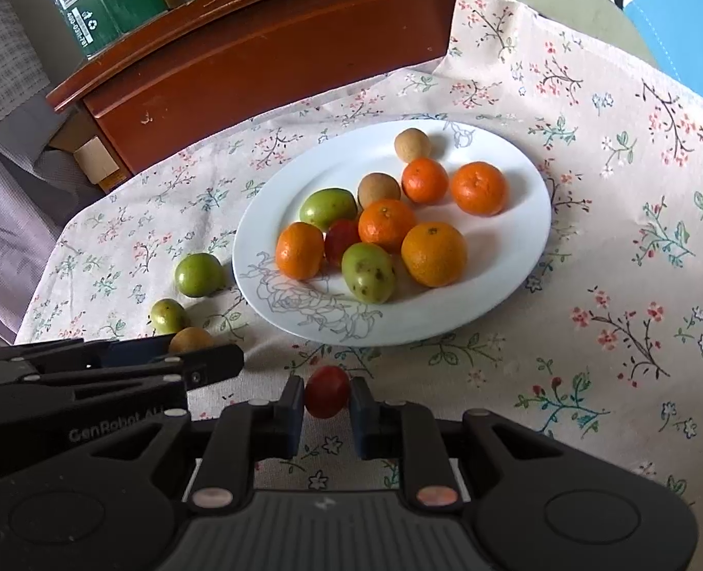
Question: In this picture, how far from the camera is the small red fruit near <326, 391> (millimeters)?
Answer: 132

Question: In this picture, how far from the camera is point <22, 340> (millimeters)?
Answer: 289

Question: In this picture, how far from the camera is point <223, 465> (millimeters)?
Answer: 65

Question: In this picture, how far from the camera is point <382, 169> (millimeters)?
Answer: 276

Question: In this picture, how far from the camera is point <176, 44> (millimeters)?
Answer: 298

